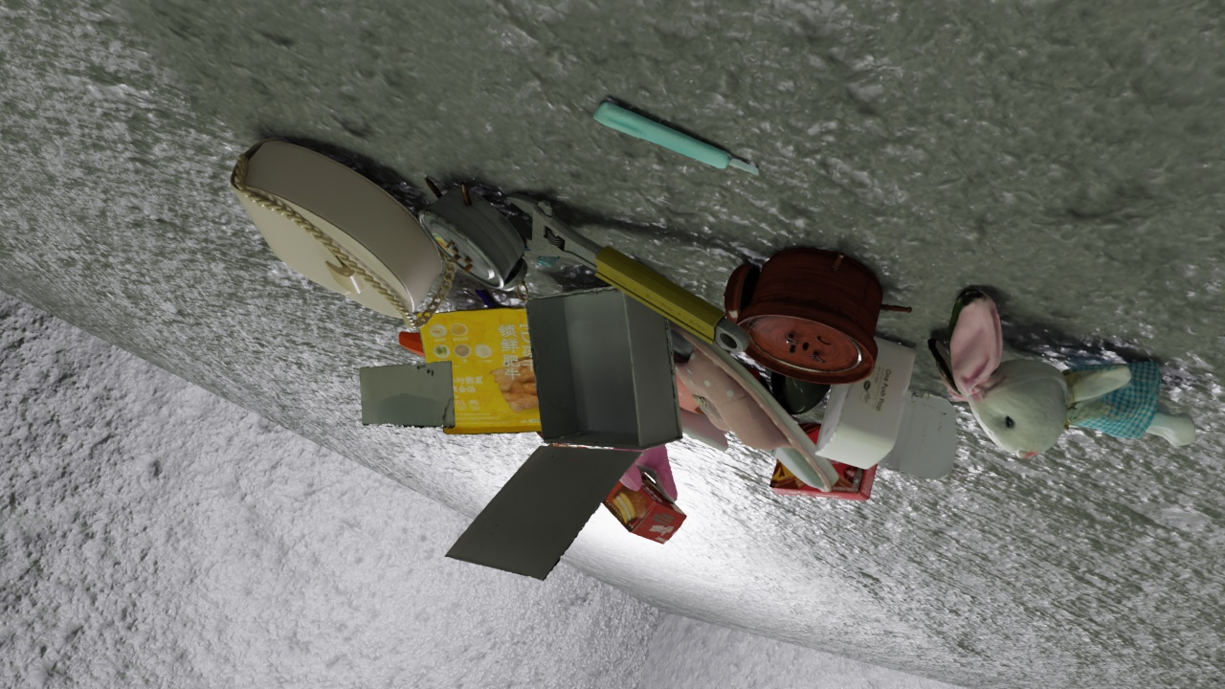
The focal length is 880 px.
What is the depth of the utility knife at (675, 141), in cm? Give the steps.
Edge pixels: (599, 104), (757, 174)
Real size parallel to the image plane ≈ 12.5 cm
Size in the image = √((757 − 599)² + (174 − 104)²) = 173 px
Distance = focal length × real size ÷ size in the image = 880 × 12.5 ÷ 173 = 63.6 cm
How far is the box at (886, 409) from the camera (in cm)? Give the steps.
Edge pixels: (816, 442), (956, 442)
Real size parallel to the image plane ≈ 13.3 cm
Size in the image = 956 − 816 = 140 px
Distance = focal length × real size ÷ size in the image = 880 × 13.3 ÷ 140 = 83.6 cm
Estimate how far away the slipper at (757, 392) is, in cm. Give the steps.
Edge pixels: (686, 329), (815, 487)
Real size parallel to the image plane ≈ 21.7 cm
Size in the image = √((815 − 686)² + (487 − 329)²) = 204 px
Distance = focal length × real size ÷ size in the image = 880 × 21.7 ÷ 204 = 93.6 cm
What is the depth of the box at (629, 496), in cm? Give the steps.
Edge pixels: (401, 331), (663, 543)
Real size parallel to the image plane ≈ 33.0 cm
Size in the image = √((663 − 401)² + (543 − 331)²) = 337 px
Distance = focal length × real size ÷ size in the image = 880 × 33.0 ÷ 337 = 86.2 cm
